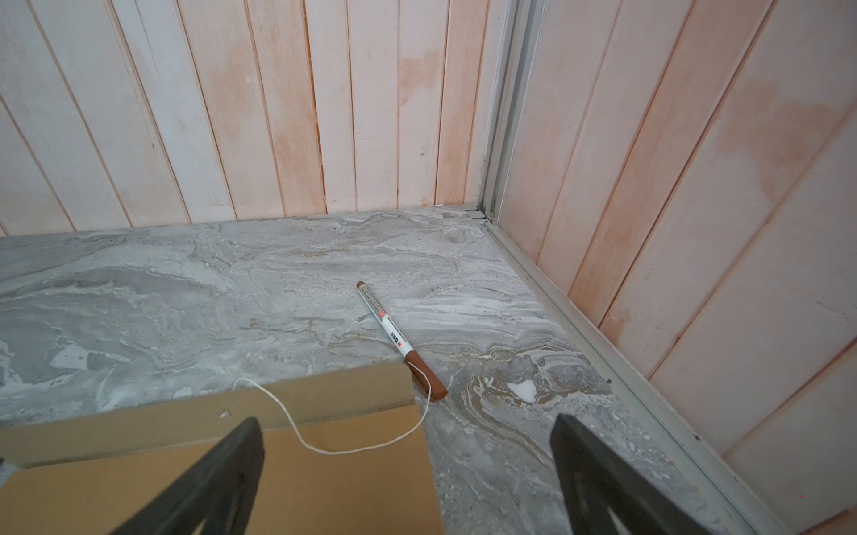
Question for the scene: gripper goes 20 centimeters ahead in its facing direction — is the brown-capped marker located at (398, 342) still beyond it? Yes or no?
no
Test item: indicate whether the brown-capped marker located at (398, 342) is located left or right of the gripper.
left
